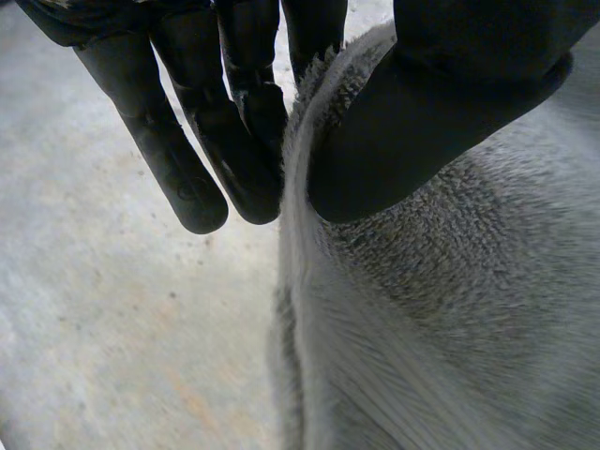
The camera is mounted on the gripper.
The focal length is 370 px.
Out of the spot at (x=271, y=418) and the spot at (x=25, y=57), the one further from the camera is the spot at (x=25, y=57).
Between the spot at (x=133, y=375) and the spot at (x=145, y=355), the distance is 3.1 cm.
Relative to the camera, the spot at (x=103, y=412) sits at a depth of 51.4 cm.
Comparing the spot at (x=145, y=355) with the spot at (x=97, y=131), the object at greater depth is the spot at (x=97, y=131).
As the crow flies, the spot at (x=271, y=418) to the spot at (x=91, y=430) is 25.3 cm.
